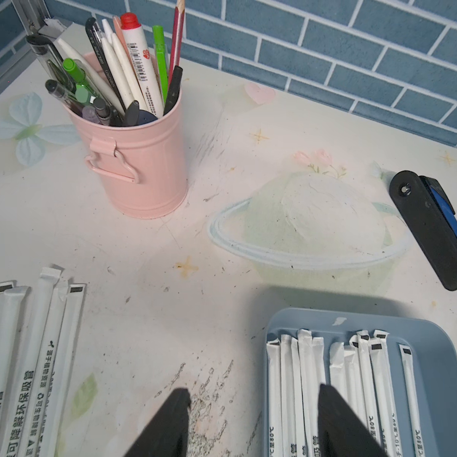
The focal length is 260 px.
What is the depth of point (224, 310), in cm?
26.3
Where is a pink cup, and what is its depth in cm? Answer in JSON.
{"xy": [141, 157], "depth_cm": 21.7}
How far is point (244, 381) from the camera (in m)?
0.239
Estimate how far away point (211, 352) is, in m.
0.244
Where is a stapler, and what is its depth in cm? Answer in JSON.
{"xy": [437, 233], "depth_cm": 32.5}
